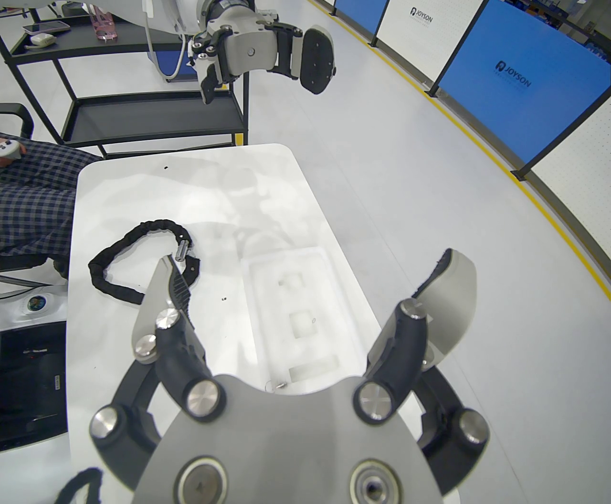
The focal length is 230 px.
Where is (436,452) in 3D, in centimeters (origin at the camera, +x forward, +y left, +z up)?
(6.1, -4.1, -6.2)

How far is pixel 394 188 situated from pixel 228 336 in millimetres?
1529

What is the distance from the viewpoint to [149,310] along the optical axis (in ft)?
0.306

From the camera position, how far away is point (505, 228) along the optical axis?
64.32 inches

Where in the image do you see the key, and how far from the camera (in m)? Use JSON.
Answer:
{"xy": [278, 384], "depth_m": 0.395}

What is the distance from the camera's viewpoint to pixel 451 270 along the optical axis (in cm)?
8.7

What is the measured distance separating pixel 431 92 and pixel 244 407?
11.079ft

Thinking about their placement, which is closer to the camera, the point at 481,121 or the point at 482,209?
the point at 482,209

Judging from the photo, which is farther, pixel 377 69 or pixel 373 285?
pixel 377 69

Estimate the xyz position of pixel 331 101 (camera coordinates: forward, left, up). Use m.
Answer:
(2.029, -0.304, 1.273)

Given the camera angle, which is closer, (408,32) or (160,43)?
(160,43)

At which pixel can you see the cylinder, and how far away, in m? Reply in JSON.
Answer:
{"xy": [182, 249], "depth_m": 0.484}

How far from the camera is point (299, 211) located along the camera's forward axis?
0.618 metres

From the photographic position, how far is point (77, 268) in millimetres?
452

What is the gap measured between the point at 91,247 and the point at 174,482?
24.03 inches

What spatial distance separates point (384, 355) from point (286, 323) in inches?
15.83

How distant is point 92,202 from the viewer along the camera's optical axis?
0.534 meters

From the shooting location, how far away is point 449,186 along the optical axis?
173.9 cm

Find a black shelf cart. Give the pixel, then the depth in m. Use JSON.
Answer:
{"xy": [144, 110], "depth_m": 1.030}

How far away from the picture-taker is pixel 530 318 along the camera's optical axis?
128.4cm

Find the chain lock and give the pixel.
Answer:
(138, 252)
